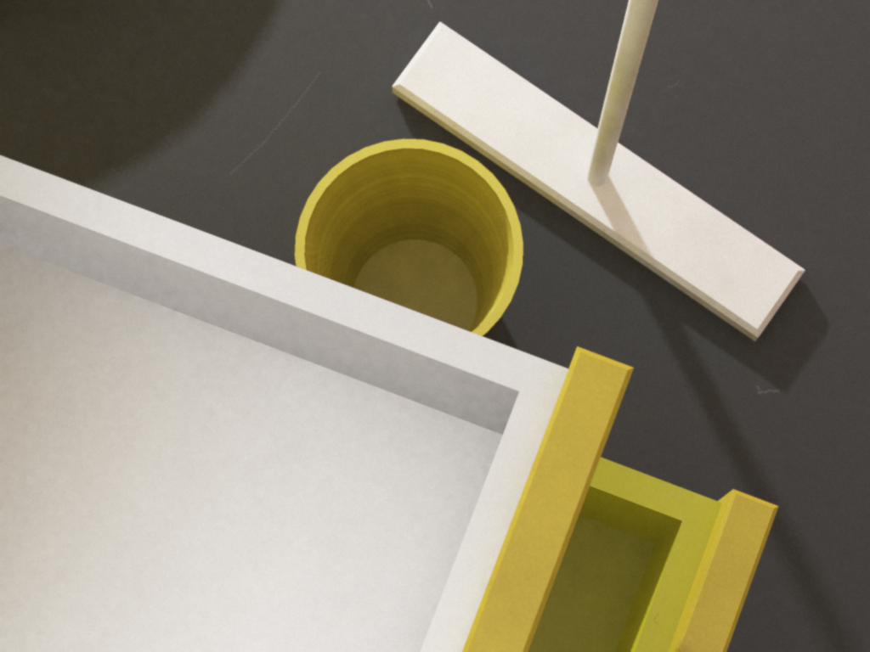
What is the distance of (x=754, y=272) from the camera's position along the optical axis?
0.772 m

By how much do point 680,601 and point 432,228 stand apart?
247mm

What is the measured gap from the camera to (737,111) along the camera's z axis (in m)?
0.795

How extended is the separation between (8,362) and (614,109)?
23.0 centimetres

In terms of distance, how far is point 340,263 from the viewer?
2.465 feet

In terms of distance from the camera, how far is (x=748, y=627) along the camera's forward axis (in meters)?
0.763

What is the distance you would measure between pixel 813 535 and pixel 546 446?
36.1 cm

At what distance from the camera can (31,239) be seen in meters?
0.507

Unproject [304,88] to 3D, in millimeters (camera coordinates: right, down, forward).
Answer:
(-48, -87, 798)

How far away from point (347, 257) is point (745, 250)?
142mm

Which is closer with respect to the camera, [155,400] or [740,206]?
[155,400]

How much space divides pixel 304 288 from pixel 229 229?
34.1cm

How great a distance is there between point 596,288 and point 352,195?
112mm

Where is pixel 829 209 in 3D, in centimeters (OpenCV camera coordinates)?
(14.3, -4.2, 78.8)

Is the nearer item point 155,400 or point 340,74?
point 155,400

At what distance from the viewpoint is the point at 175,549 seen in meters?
0.524

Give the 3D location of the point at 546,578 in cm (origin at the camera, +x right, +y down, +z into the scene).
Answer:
(2.2, 4.9, 42.4)

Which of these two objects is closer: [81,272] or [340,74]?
[81,272]

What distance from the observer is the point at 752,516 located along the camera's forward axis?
21.28 inches

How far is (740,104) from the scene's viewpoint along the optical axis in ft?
2.609

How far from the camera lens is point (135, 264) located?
481 millimetres
